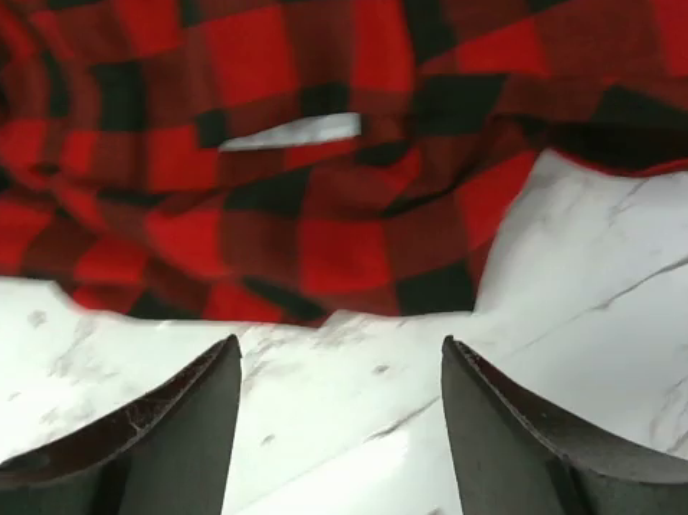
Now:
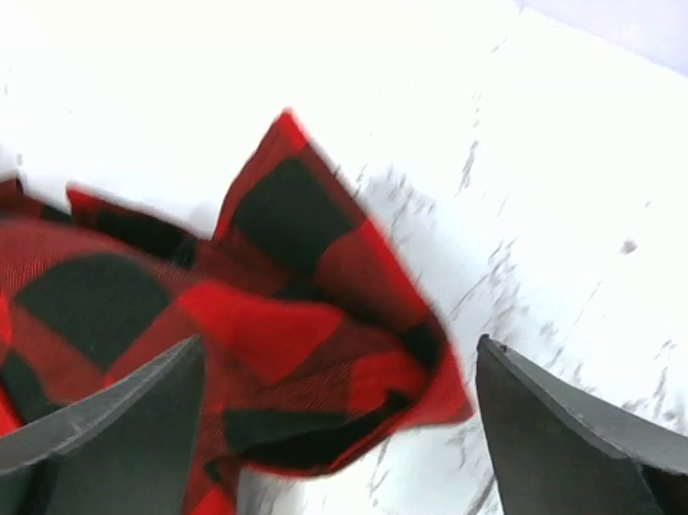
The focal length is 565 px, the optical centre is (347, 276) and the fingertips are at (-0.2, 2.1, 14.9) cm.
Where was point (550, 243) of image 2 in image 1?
out of view
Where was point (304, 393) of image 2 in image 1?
out of view
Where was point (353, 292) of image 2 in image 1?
out of view
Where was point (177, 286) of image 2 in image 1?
out of view
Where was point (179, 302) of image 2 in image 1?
out of view
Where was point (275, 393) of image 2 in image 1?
[674, 85]
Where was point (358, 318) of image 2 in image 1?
out of view
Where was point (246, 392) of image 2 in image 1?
[648, 72]
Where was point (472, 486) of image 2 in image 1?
out of view
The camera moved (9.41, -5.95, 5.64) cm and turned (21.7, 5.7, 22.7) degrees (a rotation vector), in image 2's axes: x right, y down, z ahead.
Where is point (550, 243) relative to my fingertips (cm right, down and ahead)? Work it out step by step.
Same point in image 1: out of view, so can't triangulate
Estimated depth ≈ 25.4 cm
Right of the camera = (x - centre x) * depth / focal length = (550 - 347) * 25.4 / 565 = 9.1 cm
Down from the camera = (y - centre y) * depth / focal length = (243 - 276) * 25.4 / 565 = -1.5 cm
Offset = (right, down, depth) - fingertips = (9.1, -1.5, 25.4) - (-0.2, 2.1, 14.9) = (9.3, -3.6, 10.5) cm
If I closed now, would that point be between the fingertips? no
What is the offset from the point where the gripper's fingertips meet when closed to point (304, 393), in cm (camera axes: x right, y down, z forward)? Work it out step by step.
Same point in image 1: out of view, so can't triangulate
Estimated depth ≈ 16.8 cm
Right of the camera = (x - centre x) * depth / focal length = (304 - 347) * 16.8 / 565 = -1.3 cm
Down from the camera = (y - centre y) * depth / focal length = (393 - 276) * 16.8 / 565 = 3.5 cm
Offset = (right, down, depth) - fingertips = (-1.3, 3.5, 16.8) - (-0.2, 2.1, 14.9) = (-1.1, 1.4, 1.9) cm
If I closed now, would that point be between the fingertips? no
